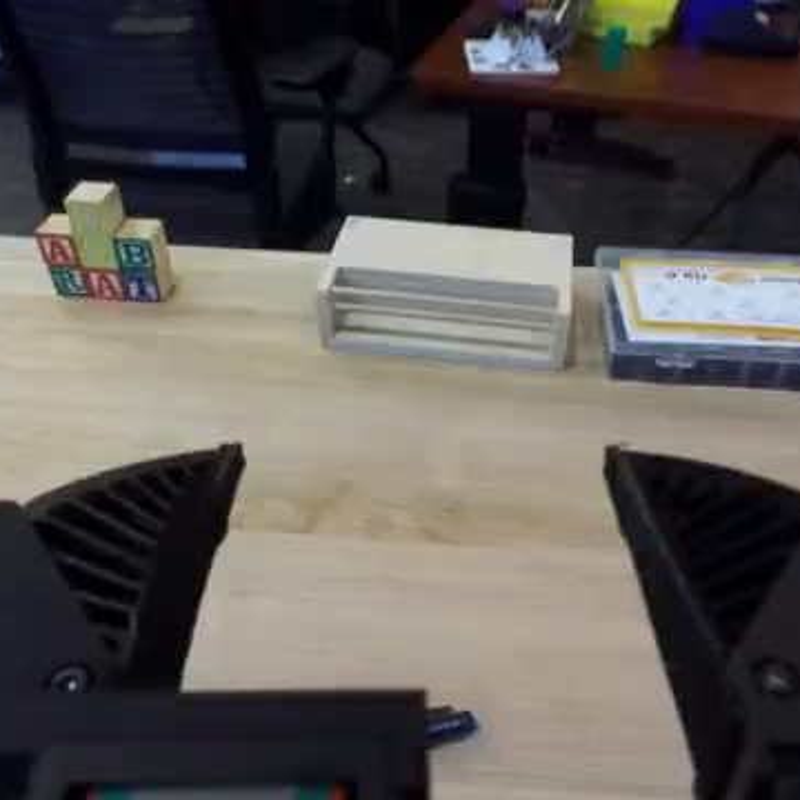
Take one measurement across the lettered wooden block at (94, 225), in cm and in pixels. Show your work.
True span ≈ 6.5 cm
Opposite edges: (94, 183), (94, 267)
Span in the image = 267 - 183 = 84 px
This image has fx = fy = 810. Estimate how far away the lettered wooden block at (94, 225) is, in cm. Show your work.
Depth = focal length * true span / span in the image = 810 * 6.5 / 84 = 62.7 cm
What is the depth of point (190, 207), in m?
1.58
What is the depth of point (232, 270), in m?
0.70
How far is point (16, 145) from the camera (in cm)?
300.8
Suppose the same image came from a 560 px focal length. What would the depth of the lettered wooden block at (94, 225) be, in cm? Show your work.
Depth = focal length * true span / span in the image = 560 * 6.5 / 84 = 43.3 cm
